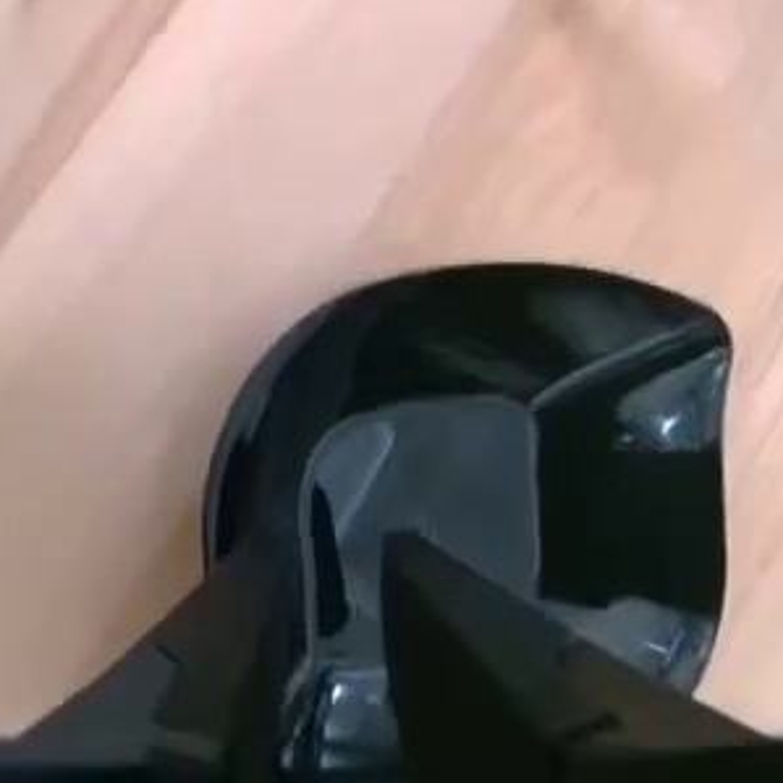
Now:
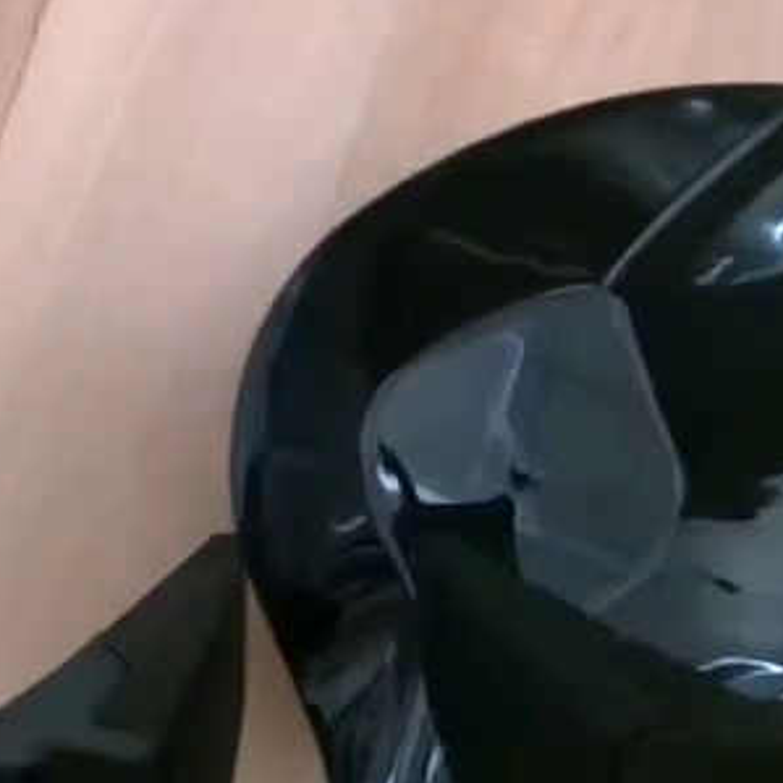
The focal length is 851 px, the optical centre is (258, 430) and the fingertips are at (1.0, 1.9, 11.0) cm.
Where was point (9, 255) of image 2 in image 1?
[64, 231]
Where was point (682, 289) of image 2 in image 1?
[583, 419]
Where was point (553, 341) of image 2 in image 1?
[481, 433]
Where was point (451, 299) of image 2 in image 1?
[416, 380]
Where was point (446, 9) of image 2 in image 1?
[465, 138]
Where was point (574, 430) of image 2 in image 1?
[466, 511]
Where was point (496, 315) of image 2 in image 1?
[441, 401]
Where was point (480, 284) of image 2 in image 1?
[437, 372]
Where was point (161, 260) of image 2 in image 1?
[185, 278]
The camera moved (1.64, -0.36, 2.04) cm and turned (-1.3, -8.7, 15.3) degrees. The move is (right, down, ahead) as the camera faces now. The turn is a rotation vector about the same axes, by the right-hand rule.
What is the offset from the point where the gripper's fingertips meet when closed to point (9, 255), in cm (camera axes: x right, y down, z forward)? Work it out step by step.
Match in image 1: (64, 231)
Lens distortion: small
Without the rotation = (64, 231) rotated by (1.3, 8.7, -15.3) degrees = (148, 257)
Shift in x = 148 - 9 = 139 px
Pixels from centre = 148 - 258 = -110 px
Depth = (focal length * move right - pixels from centre * move ahead) / shift = (851 * 1.64 - (-110) * 2.04) / 139 = (1395.64 - (-224.4)) / 139 = 1620.04 / 139 = 11.7 cm
Right of the camera = (x - centre x) * depth / focal length = (9 - 258) * 11.7 / 851 = -3.4 cm
Down from the camera = (y - centre y) * depth / focal length = (255 - 430) * 11.7 / 851 = -2.4 cm
Offset = (right, down, depth) - fingertips = (-3.4, -2.4, 11.7) - (1.0, 1.9, 11.0) = (-4.4, -4.3, 0.7) cm
Between the fingers? no
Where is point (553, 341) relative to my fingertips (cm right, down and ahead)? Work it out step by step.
Match in image 1: (481, 433)
Lens distortion: small
Without the rotation = (481, 433) rotated by (1.3, 8.7, -15.3) degrees = (614, 334)
Shift in x = 614 - 553 = 61 px
Pixels from centre = 614 - 258 = 356 px
Depth = (focal length * move right - pixels from centre * move ahead) / shift = (851 * 1.64 - 356 * 2.04) / 61 = (1395.64 - 726.24) / 61 = 669.4 / 61 = 11.0 cm
Right of the camera = (x - centre x) * depth / focal length = (553 - 258) * 11.0 / 851 = 3.8 cm
Down from the camera = (y - centre y) * depth / focal length = (341 - 430) * 11.0 / 851 = -1.2 cm
Offset = (right, down, depth) - fingertips = (3.8, -1.2, 11.0) - (1.0, 1.9, 11.0) = (2.8, -3.1, 0.0) cm
Between the fingers? no
